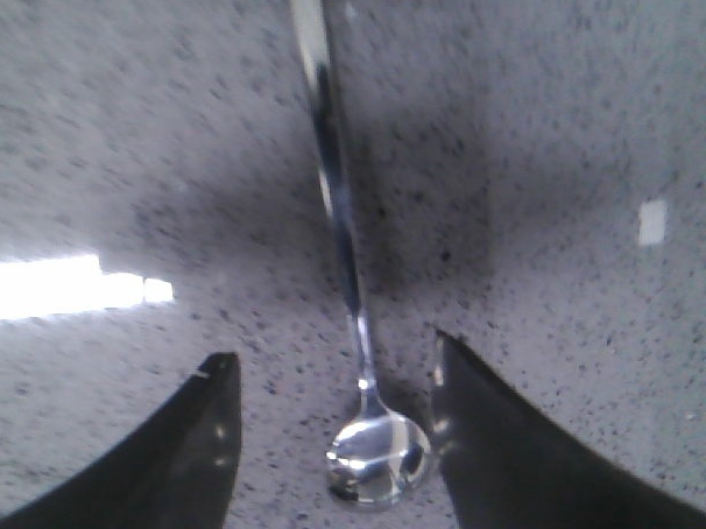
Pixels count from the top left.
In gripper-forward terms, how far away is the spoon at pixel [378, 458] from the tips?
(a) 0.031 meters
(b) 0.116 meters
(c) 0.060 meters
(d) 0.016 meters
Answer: (c) 0.060 meters
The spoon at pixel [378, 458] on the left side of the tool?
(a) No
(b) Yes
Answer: (a) No
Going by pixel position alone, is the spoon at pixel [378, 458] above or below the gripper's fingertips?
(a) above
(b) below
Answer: (b) below
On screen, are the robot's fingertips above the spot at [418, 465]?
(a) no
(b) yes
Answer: (b) yes
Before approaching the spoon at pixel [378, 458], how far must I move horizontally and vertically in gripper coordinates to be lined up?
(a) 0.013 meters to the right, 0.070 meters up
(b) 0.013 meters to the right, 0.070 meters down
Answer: (b) 0.013 meters to the right, 0.070 meters down
